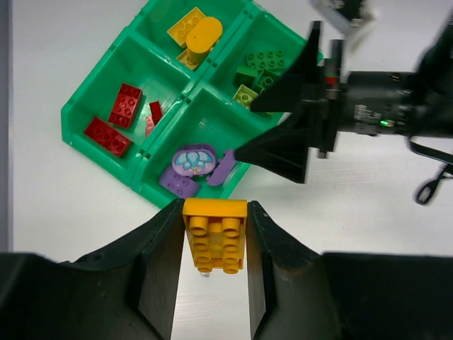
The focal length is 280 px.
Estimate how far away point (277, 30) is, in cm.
42.6
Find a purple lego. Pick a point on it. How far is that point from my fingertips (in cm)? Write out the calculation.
Where the fingertips would meet: pixel (213, 205), depth ≈ 14.9 cm
Purple lego: pixel (178, 184), depth ≈ 41.4 cm
Ahead = object depth - fingertip depth = 41.4 - 14.9 = 26.5 cm
Right of the fingertips ≈ -6.2 cm
Down from the fingertips ≈ -0.2 cm
Distance = √(ahead² + right² + down²) = √(26.5² + (-6.2)² + (-0.2)²) = 27.2 cm
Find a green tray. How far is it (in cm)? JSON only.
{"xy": [202, 112], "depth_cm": 43.0}
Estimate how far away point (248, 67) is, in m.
0.41
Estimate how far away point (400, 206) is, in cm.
46.3
